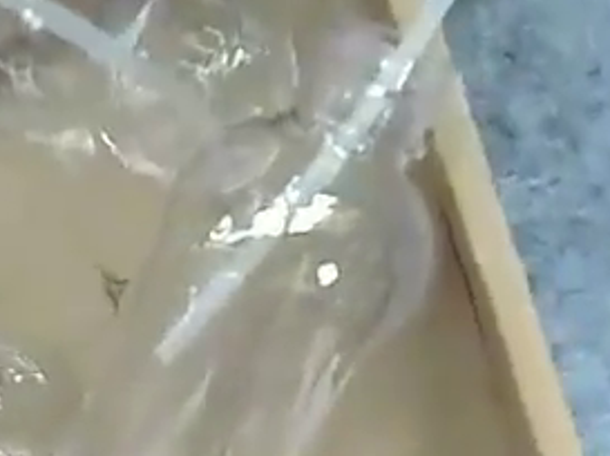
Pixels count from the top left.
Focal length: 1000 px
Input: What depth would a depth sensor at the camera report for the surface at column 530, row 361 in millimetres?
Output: 139 millimetres
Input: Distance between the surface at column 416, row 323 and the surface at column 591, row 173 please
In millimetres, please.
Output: 38 millimetres
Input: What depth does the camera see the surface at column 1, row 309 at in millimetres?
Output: 198 millimetres
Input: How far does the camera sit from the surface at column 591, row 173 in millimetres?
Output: 179 millimetres
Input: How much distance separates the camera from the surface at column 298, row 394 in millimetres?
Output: 181 millimetres
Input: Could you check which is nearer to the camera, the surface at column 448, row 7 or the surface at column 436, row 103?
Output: The surface at column 436, row 103
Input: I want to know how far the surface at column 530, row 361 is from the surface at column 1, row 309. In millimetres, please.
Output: 109 millimetres
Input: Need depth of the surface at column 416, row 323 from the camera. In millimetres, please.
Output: 182 millimetres
